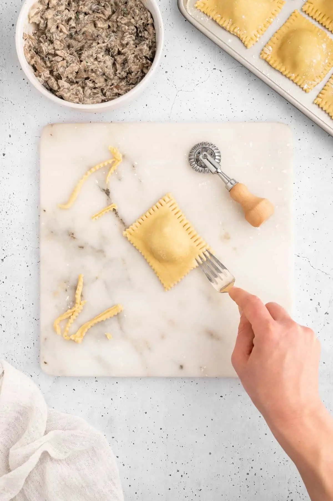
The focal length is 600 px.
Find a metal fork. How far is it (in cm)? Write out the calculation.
Position in the image: (216, 272)
Endpoints: (203, 253), (229, 288)
Apparent size = sqrt((229 - 203)^2 + (288 - 253)^2) = 44 px
True size ≈ 5.2 cm
Distance = focal length * true size / apparent size = 600 * 5.2 / 44 = 70.9 cm
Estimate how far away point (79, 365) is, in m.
0.732
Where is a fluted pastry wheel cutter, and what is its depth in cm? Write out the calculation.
Position in the image: (236, 189)
Endpoints: (193, 146), (266, 220)
Apparent size = sqrt((266 - 193)^2 + (220 - 146)^2) = 104 px
True size ≈ 12.3 cm
Distance = focal length * true size / apparent size = 600 * 12.3 / 104 = 71.0 cm
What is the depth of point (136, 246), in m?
0.725
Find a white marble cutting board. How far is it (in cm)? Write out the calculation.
Position in the image: (125, 271)
Endpoints: (54, 373), (261, 123)
Apparent size = sqrt((261 - 54)^2 + (373 - 123)^2) = 325 px
True size ≈ 39.6 cm
Distance = focal length * true size / apparent size = 600 * 39.6 / 325 = 73.1 cm
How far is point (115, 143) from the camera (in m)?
0.733
